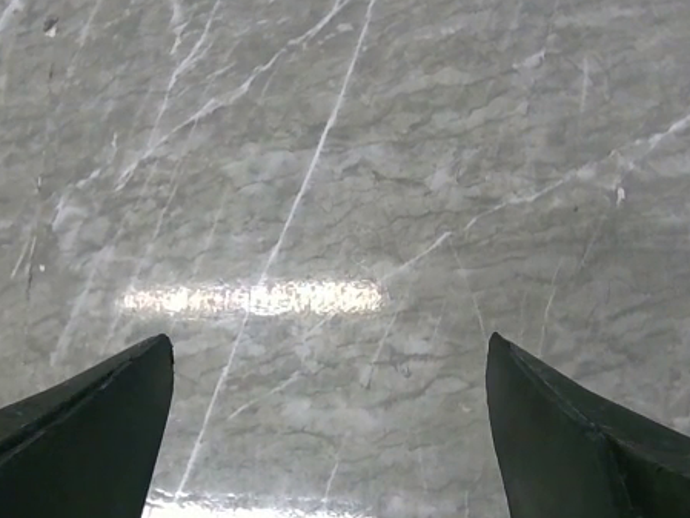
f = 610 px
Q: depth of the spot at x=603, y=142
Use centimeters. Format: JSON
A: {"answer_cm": 29.5}
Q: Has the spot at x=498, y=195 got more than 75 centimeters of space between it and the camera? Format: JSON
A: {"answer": false}
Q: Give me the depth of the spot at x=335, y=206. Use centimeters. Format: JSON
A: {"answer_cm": 32.6}
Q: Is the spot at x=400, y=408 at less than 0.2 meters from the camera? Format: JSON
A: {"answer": false}
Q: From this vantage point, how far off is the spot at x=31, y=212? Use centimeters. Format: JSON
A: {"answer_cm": 37.8}
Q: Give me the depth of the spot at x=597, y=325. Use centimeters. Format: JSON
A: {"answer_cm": 28.1}
